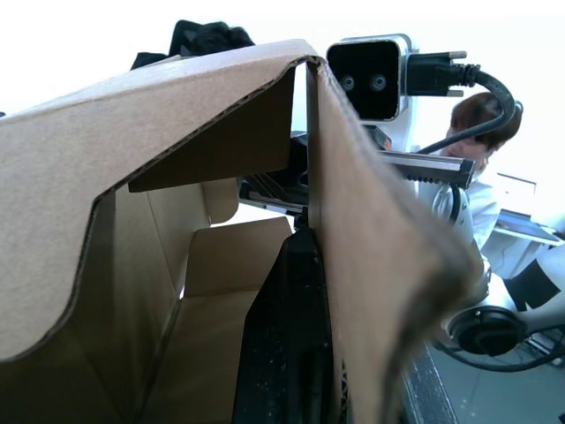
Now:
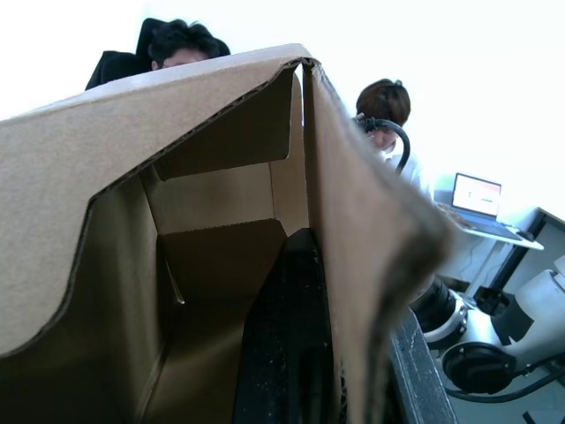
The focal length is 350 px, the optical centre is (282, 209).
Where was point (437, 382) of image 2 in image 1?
on the gripper
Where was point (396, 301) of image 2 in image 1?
on the gripper
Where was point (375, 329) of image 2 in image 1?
on the gripper
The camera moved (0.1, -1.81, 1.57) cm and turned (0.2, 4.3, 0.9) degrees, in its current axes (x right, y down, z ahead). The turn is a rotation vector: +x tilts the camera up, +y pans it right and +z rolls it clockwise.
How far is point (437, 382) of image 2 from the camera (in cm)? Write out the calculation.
Same point in image 1: it moves with the camera, so can't triangulate
Estimated depth ≈ 7.0 cm
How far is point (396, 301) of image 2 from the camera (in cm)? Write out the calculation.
Same point in image 1: it moves with the camera, so can't triangulate
Estimated depth ≈ 6.2 cm
